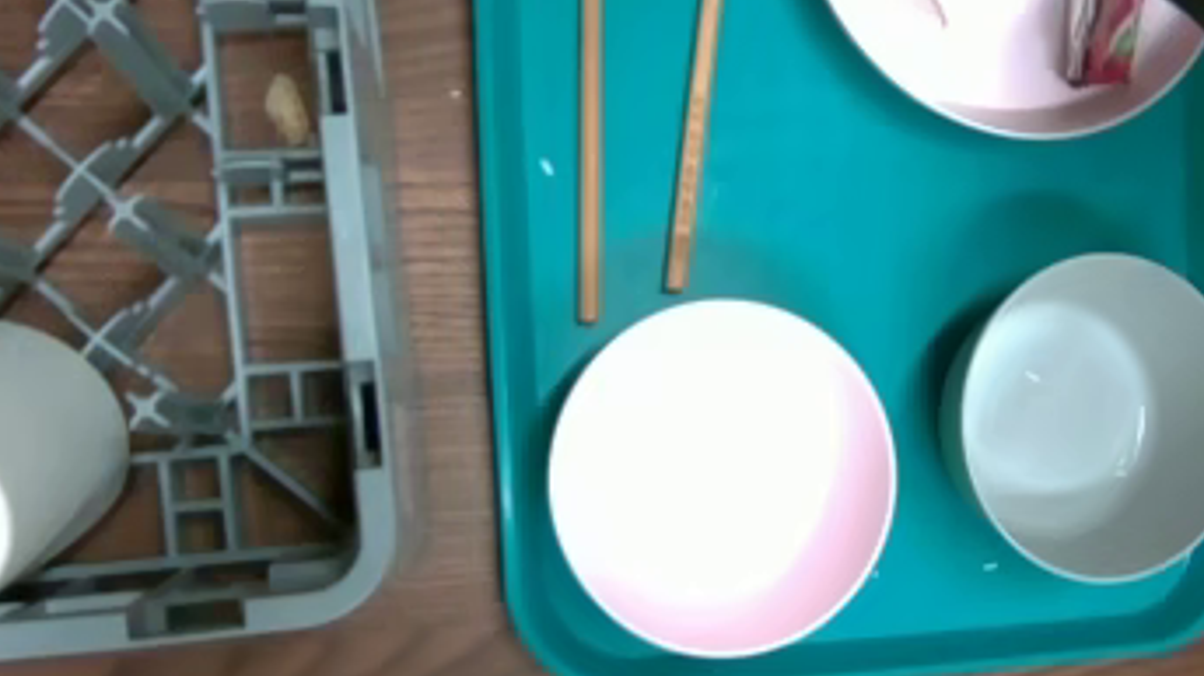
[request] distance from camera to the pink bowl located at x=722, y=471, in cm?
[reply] Around 41cm
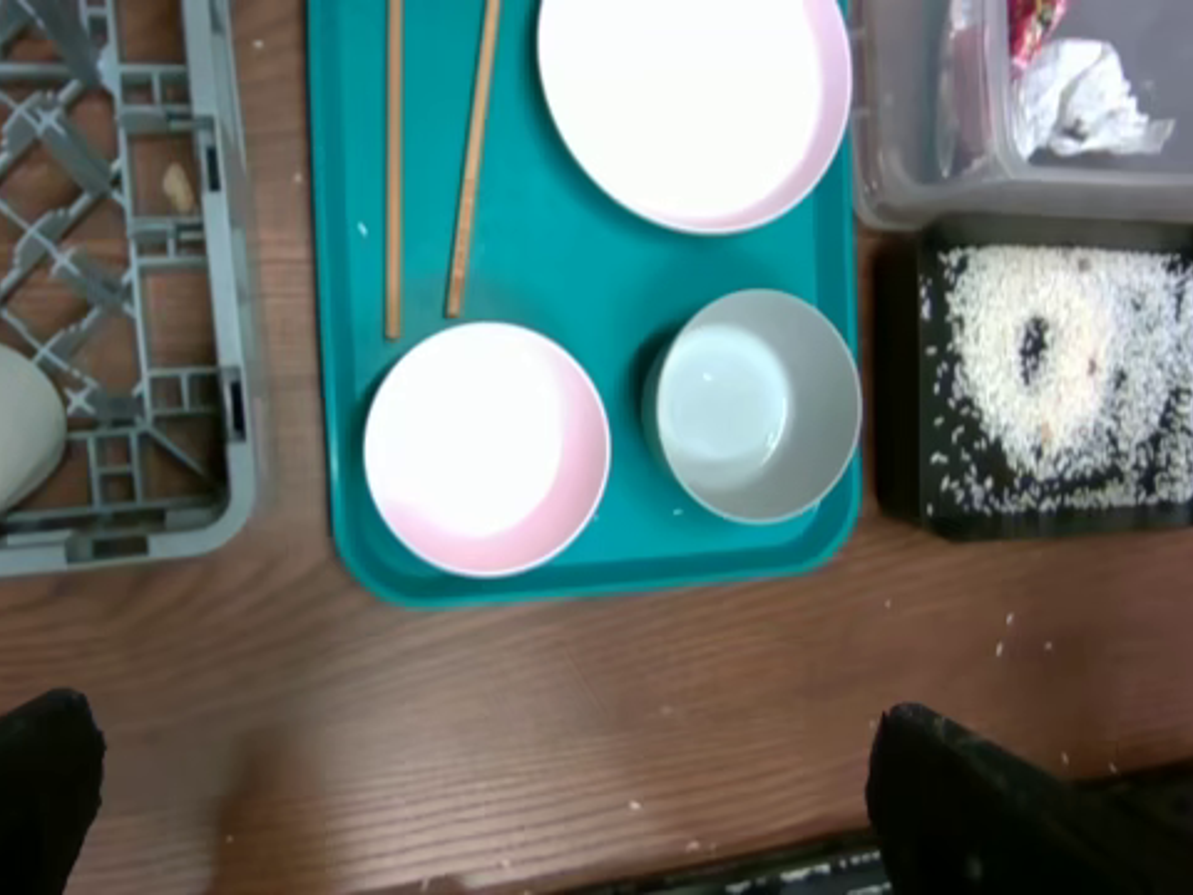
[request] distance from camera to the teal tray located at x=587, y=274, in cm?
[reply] Around 44cm
